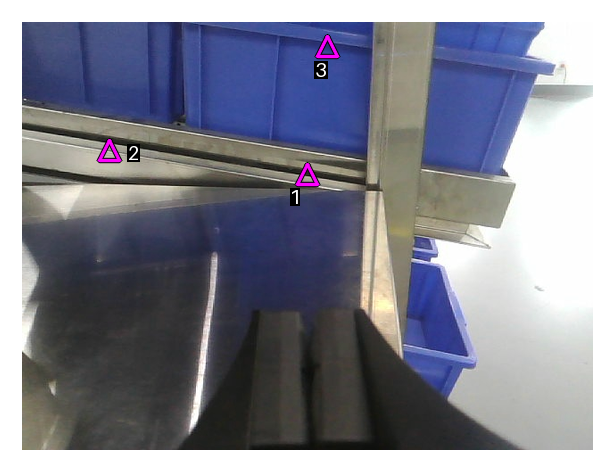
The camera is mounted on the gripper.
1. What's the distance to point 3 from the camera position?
534 mm
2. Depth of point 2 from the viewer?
583 mm
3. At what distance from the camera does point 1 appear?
585 mm
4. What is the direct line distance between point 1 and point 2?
261 mm
